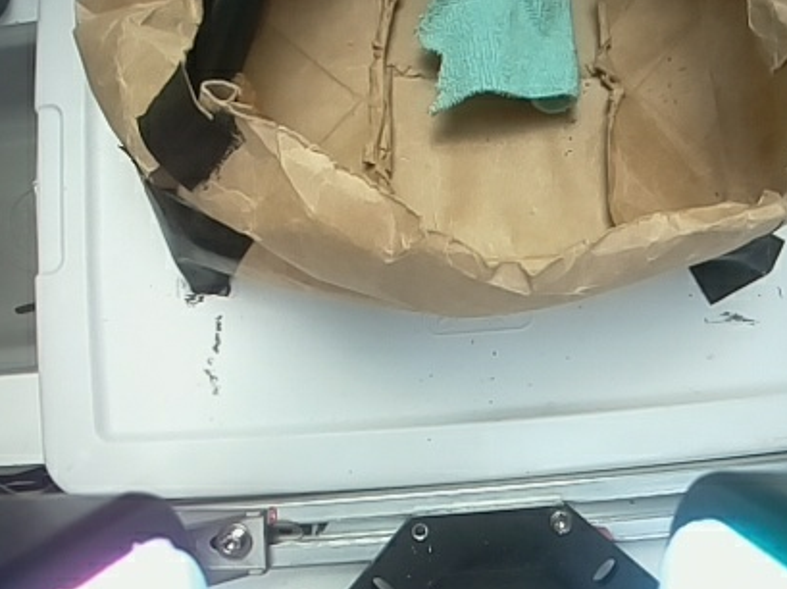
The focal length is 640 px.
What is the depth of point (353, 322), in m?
0.293
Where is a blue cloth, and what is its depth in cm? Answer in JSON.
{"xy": [501, 10], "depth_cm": 28.0}
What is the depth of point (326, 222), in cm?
17.8
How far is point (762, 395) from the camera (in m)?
0.287
